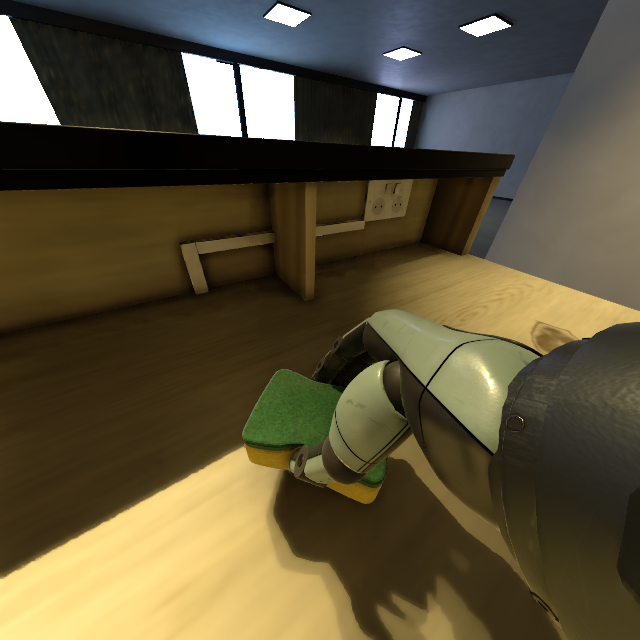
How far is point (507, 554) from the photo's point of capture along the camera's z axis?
0.156 m

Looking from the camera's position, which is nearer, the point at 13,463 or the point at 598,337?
the point at 598,337

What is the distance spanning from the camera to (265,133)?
6.579 metres

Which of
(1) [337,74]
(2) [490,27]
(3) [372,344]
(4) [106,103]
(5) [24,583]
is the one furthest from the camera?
(1) [337,74]

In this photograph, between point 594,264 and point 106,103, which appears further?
point 106,103

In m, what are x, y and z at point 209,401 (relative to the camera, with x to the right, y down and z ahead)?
(-0.117, 0.086, 0.242)

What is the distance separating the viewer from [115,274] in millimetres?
347

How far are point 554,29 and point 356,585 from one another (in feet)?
24.534

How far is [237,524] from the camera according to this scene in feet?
0.537

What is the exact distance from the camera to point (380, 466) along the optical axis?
13.7 cm

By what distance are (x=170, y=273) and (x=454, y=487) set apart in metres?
0.453

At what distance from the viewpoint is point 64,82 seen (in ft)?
14.505

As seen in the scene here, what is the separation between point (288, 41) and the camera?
4.747 meters

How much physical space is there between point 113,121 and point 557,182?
7.751 metres

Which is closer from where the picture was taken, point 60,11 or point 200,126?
point 60,11

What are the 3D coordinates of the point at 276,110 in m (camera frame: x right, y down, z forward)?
(-1.223, -5.889, 6.438)

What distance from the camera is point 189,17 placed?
13.178 ft

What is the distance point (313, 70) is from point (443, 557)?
30.898 feet

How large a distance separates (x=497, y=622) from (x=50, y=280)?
0.554 metres

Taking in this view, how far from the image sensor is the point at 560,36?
4107 millimetres

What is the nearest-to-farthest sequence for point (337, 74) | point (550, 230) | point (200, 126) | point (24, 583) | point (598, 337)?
point (598, 337) < point (24, 583) < point (550, 230) < point (200, 126) < point (337, 74)

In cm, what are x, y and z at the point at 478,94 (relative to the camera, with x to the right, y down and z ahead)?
(508.9, -724.0, 735.3)

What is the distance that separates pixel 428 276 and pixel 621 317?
322 millimetres
